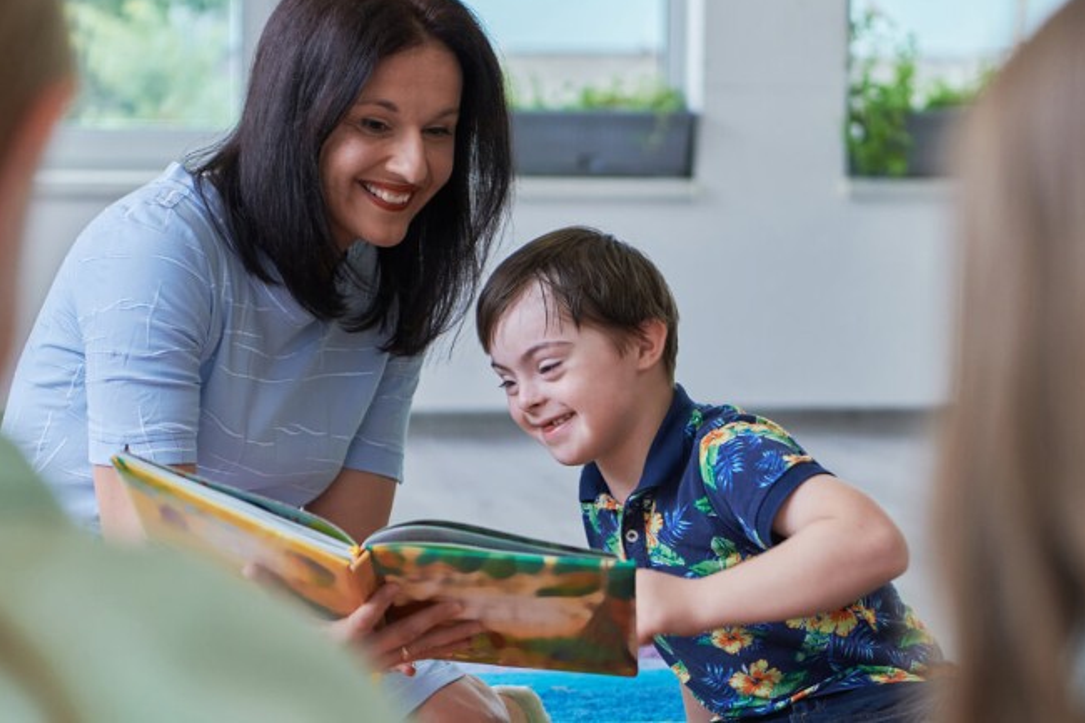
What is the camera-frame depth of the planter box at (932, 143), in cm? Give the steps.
Edges: (932, 109), (932, 178)
Actual size across the line of sight ≈ 21.9 cm
Apparent size = 178 − 109 = 69 px
Focal length ≈ 1640 px
Depth = focal length × actual size / apparent size = 1640 × 21.9 / 69 = 520.5 cm
